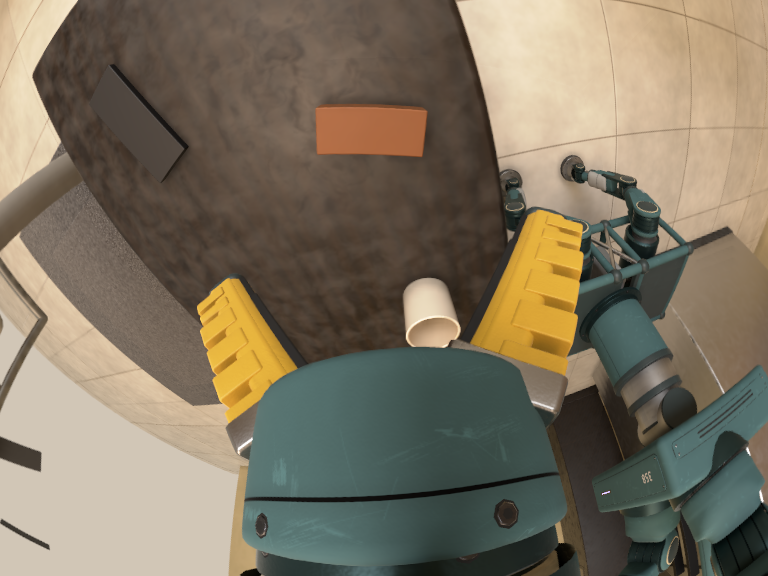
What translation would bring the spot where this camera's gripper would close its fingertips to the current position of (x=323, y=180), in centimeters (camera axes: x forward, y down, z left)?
(26.7, -14.2, 8.4)

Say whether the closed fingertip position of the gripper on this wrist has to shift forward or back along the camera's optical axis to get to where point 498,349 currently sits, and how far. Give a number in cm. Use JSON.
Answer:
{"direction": "back", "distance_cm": 5.7}

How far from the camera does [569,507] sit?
158.7 centimetres

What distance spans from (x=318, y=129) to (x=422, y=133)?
12.3 centimetres

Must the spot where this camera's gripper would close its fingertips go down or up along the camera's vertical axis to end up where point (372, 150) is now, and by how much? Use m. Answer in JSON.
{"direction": "up", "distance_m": 0.157}

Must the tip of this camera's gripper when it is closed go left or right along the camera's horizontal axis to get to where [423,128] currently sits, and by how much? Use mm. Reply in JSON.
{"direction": "right", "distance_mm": 47}

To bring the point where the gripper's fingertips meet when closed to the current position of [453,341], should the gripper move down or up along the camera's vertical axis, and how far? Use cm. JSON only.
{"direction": "down", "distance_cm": 2.0}

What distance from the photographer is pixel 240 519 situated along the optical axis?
2.877 metres

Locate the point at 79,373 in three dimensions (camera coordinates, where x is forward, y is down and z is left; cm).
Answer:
(185.1, 93.1, 331.4)

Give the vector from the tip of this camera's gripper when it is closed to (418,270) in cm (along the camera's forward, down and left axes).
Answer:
(38.4, -2.2, -6.0)

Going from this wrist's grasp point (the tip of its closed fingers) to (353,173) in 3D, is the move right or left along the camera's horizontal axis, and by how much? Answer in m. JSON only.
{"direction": "left", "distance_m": 0.042}

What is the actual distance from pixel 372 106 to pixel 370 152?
57 mm

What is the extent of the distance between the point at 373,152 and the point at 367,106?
0.190 ft

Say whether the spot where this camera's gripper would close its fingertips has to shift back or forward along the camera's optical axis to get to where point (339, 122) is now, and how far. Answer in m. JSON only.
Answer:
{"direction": "forward", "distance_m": 0.183}

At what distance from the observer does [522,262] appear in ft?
0.257

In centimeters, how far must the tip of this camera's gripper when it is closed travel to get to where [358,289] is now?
41.2

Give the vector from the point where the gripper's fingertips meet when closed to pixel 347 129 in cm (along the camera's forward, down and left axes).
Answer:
(18.9, -17.7, 4.2)

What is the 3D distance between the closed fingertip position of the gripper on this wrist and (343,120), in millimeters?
264

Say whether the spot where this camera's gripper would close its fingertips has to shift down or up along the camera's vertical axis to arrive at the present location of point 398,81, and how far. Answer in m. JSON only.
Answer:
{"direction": "up", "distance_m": 0.244}

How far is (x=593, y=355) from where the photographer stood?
66.13 inches
